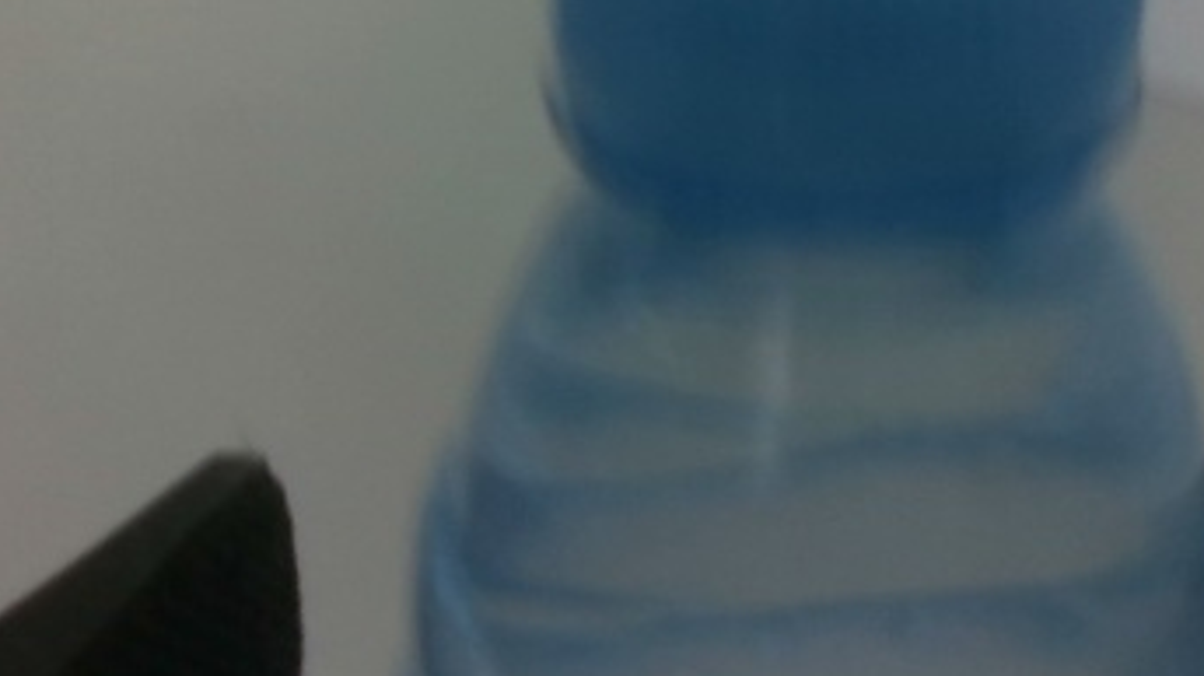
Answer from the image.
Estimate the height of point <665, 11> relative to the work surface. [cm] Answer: 1.6 cm.
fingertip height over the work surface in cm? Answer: 10.1 cm.
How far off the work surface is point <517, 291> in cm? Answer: 0.0 cm.
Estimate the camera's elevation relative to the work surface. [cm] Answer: 19.1 cm.
